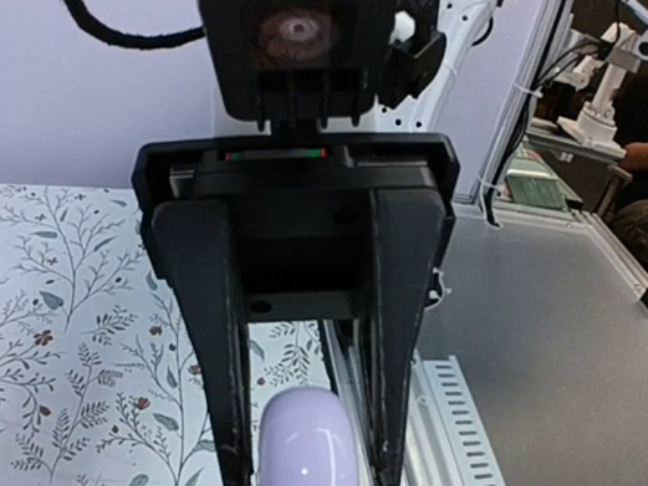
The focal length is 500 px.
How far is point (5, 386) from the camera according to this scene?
0.340 m

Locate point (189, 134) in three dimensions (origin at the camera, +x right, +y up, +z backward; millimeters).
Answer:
(-177, 145, -640)

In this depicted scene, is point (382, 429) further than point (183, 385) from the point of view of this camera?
No

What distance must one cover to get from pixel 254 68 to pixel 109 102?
580 mm

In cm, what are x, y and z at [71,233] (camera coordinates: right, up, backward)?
(-28.2, 1.3, -51.4)

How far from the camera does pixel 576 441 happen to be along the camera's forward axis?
1.363 feet

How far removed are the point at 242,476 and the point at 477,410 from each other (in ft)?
1.200

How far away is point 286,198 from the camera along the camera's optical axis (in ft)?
0.454

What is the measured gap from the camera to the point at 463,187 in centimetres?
75.2

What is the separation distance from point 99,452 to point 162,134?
43.4 centimetres

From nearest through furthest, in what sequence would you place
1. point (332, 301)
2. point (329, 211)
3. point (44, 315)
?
point (329, 211) < point (332, 301) < point (44, 315)

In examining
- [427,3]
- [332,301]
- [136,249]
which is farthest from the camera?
[136,249]

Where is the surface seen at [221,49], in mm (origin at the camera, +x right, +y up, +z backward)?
(-19, 37, -90)

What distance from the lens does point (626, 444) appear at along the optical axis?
421 mm

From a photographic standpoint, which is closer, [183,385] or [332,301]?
[332,301]

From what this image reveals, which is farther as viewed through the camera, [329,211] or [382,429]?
[329,211]

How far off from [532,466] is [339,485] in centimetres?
38.0

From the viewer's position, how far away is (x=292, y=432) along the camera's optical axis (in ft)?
0.305

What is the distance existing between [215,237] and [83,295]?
0.378m

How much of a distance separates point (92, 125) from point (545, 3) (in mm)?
625

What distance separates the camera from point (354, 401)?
412 millimetres

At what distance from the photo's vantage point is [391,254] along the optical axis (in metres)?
0.130

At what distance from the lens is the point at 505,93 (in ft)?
2.185
